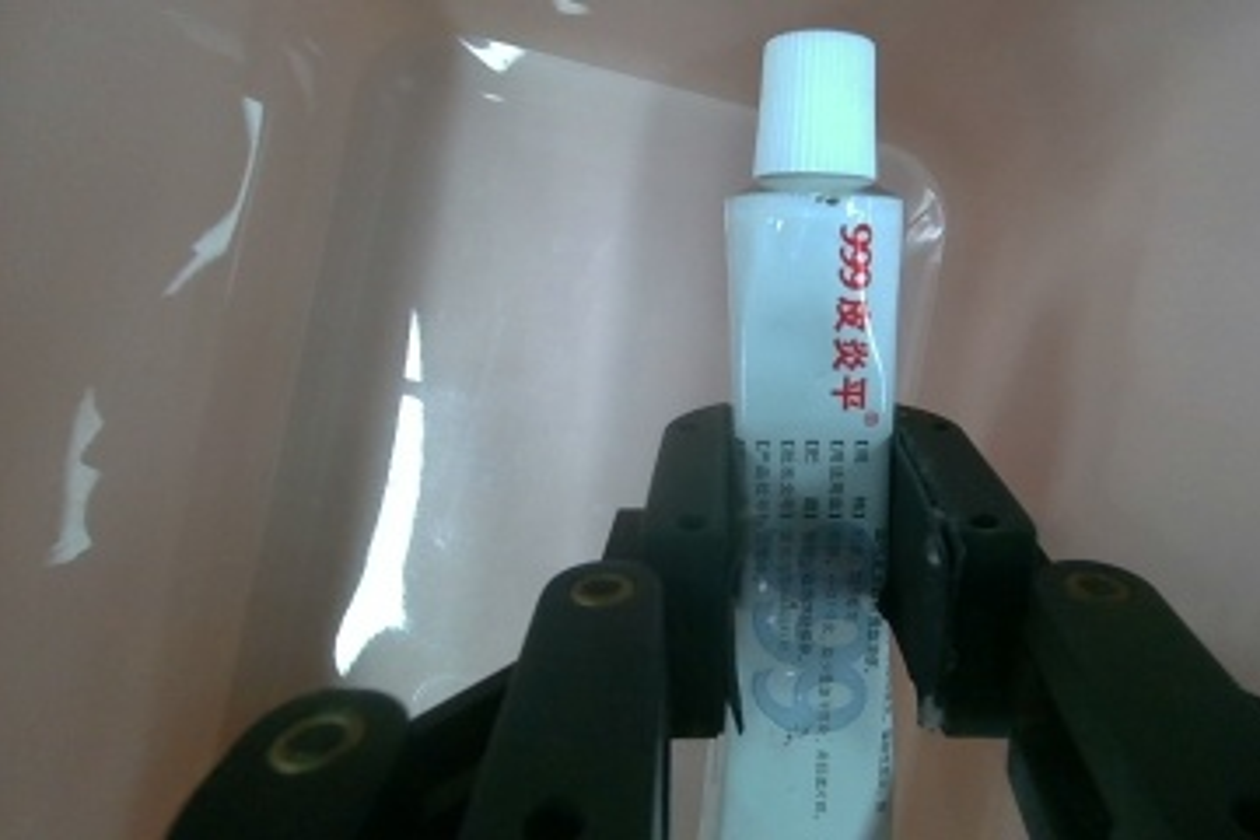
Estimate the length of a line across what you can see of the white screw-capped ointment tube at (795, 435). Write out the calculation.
Actual size ≈ 1.9 cm
Edges: (739, 434), (886, 439)
Apparent size = √((886 − 739)² + (439 − 434)²) = 147 px
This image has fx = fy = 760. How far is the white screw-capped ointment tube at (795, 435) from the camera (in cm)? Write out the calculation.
Distance from the camera = focal length × actual size / apparent size = 760 × 1.9 / 147 = 9.8 cm
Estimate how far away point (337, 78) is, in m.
0.16
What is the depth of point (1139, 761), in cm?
5.2
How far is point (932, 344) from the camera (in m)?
0.18
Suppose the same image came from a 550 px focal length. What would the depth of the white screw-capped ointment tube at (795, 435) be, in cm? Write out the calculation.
Distance from the camera = focal length × actual size / apparent size = 550 × 1.9 / 147 = 7.1 cm
